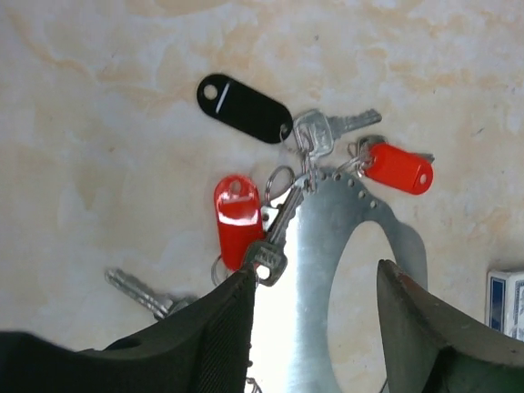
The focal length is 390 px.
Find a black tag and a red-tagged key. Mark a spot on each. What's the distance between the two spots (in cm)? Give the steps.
Black tag: pixel (230, 100), depth ≈ 18.8 cm
Red-tagged key: pixel (236, 196), depth ≈ 18.8 cm
Difference in the image plane ≈ 4.6 cm
Depth difference = 18.8 - 18.8 = 0.0 cm
Total distance = sqrt(difference in the image plane^2 + depth difference^2) = sqrt(4.6^2 + 0.0^2) = 4.6 cm
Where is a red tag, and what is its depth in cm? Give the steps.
Pixel: (401, 170)
Edge pixels: (393, 186), (406, 151)
Size in the image = sqrt((406 - 393)^2 + (186 - 151)^2) = 37 px
Actual size ≈ 2.1 cm
Distance = focal length * actual size / size in the image = 390 * 2.1 / 37 = 22.1 cm
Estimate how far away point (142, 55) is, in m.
0.173
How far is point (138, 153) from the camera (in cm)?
17.6
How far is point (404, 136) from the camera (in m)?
0.230
